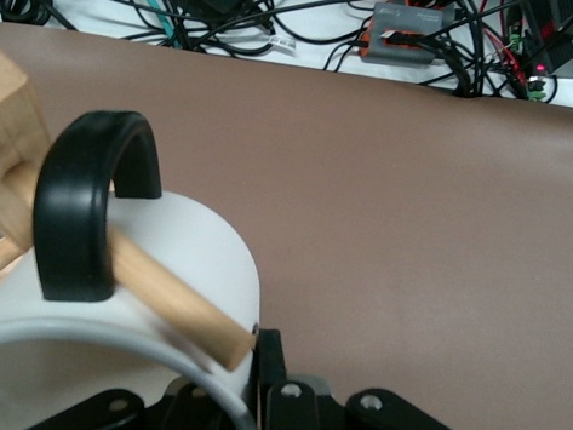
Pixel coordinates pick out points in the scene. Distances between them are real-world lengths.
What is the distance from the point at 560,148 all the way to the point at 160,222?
24.80 inches

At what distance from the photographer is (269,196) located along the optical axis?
0.48 meters

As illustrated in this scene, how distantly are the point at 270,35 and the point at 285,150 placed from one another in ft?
0.50

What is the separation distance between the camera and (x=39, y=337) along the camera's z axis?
0.333 ft

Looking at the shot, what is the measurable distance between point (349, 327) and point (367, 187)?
6.07 inches

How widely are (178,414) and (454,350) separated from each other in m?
0.44

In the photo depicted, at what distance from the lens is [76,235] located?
9.8 centimetres

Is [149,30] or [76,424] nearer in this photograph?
[76,424]

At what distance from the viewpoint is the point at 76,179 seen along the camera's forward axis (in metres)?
0.10

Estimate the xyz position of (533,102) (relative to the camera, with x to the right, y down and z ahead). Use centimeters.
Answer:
(33.9, -15.5, 63.7)

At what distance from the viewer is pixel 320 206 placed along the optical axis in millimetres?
499

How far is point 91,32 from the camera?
48.8cm

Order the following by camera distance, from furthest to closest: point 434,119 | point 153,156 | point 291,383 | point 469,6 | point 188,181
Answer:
point 469,6, point 434,119, point 188,181, point 153,156, point 291,383

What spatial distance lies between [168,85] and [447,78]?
358mm

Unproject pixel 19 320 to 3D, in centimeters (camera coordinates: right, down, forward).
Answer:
(-5.7, 2.3, 10.1)

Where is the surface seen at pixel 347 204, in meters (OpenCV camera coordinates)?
(0.065, -0.012, 0.508)

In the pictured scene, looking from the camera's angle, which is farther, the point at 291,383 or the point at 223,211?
the point at 223,211

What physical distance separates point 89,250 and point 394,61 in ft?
1.83

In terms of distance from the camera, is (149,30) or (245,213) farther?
(149,30)

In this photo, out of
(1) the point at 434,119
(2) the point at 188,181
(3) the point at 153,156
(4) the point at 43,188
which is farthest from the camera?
(1) the point at 434,119

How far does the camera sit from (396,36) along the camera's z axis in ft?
1.81

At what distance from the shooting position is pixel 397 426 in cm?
10.5

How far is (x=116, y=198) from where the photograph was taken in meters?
0.15
